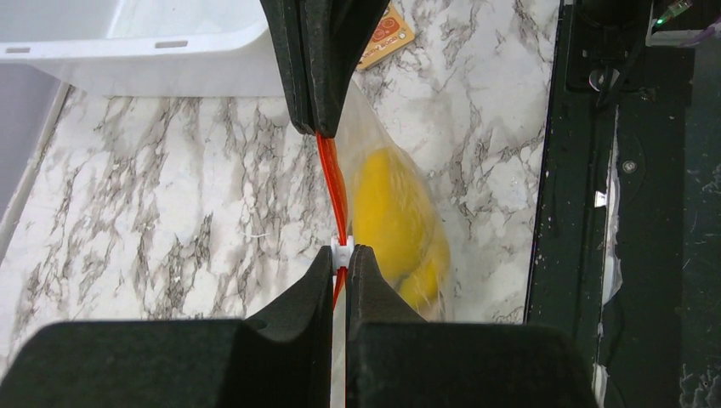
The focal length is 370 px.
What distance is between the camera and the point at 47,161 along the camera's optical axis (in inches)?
22.05

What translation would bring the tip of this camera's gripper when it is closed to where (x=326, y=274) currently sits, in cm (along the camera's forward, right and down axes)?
(-3.8, -0.4, 0.1)

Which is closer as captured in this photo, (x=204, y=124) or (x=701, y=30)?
(x=701, y=30)

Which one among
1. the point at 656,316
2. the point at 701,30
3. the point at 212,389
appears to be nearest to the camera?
the point at 212,389

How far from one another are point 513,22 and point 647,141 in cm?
19.8

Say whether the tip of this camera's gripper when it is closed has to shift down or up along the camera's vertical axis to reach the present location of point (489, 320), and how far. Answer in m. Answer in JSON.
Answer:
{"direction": "down", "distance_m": 0.092}

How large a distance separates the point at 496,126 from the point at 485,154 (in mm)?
35

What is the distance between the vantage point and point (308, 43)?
12.6cm

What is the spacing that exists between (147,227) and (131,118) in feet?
0.58

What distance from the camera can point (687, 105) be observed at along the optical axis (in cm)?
36.1

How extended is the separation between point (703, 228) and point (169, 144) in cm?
61.6

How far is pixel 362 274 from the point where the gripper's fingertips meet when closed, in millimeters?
39

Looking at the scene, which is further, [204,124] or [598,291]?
[204,124]

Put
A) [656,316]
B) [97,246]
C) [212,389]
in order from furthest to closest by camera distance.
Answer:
[97,246]
[656,316]
[212,389]

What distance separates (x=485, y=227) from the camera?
38.3 cm

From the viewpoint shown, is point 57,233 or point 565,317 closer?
point 565,317

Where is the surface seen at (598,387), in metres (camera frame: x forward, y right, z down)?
(0.324, 0.208, 0.159)

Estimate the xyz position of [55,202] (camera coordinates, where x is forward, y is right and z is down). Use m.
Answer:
(0.535, -0.453, -0.009)

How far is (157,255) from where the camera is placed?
0.47 metres

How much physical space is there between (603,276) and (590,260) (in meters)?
0.02

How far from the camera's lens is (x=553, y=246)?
1.191 ft

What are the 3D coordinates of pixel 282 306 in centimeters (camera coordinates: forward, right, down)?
(8.6, -1.9, 2.3)

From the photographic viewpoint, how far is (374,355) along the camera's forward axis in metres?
0.03

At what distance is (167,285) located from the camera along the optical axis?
17.96 inches

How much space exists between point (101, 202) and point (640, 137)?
66.6 centimetres

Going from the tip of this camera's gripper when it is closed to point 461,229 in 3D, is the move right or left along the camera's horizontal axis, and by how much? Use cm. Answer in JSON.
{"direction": "right", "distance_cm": 11.0}

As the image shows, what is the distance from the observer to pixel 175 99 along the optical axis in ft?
1.73
